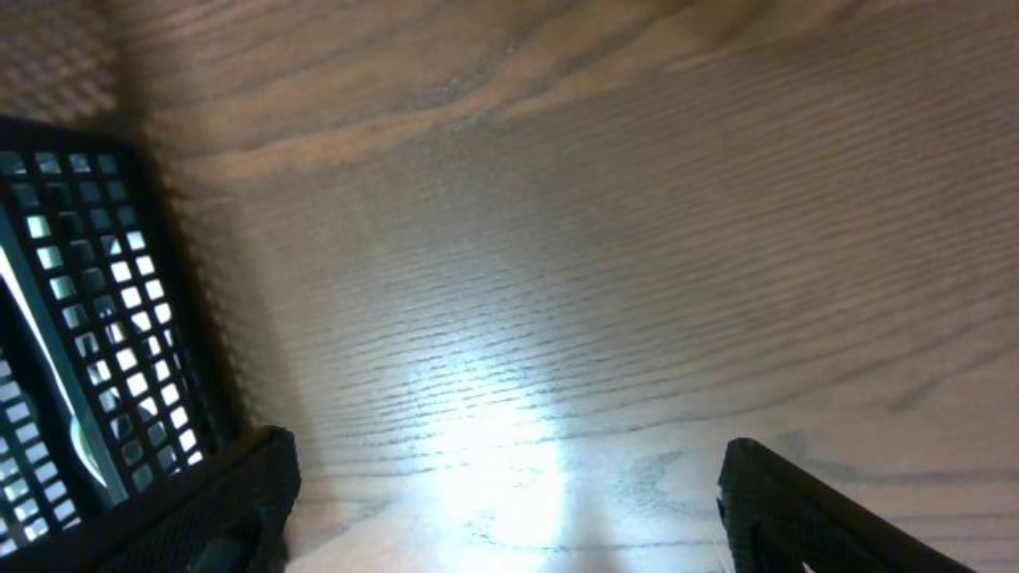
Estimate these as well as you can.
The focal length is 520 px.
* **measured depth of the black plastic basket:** 21.0 centimeters
